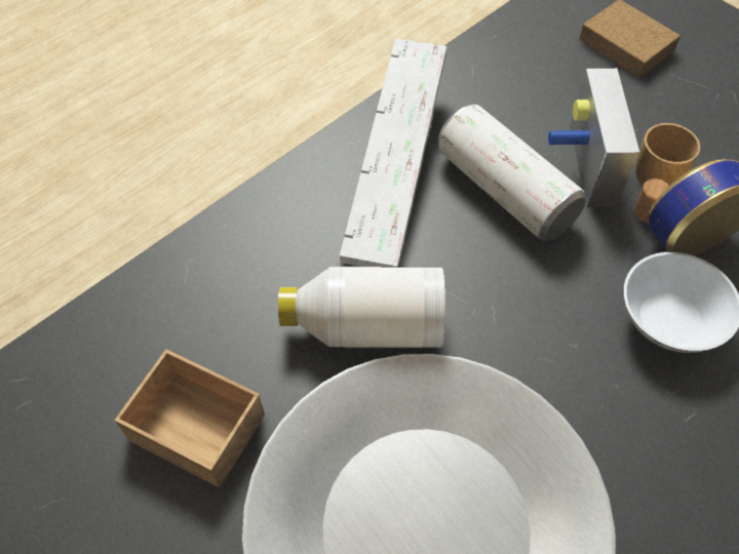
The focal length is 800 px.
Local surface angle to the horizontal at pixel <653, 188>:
0°
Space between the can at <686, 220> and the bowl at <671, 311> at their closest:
0.5 cm
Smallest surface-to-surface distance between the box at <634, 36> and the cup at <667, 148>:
10.1 cm
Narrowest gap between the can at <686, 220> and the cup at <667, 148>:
3.1 cm
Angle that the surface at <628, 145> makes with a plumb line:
90°
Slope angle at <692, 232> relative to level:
90°
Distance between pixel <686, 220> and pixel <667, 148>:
13.1 cm
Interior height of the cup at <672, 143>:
3.7 cm
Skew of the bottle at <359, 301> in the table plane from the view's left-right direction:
0°
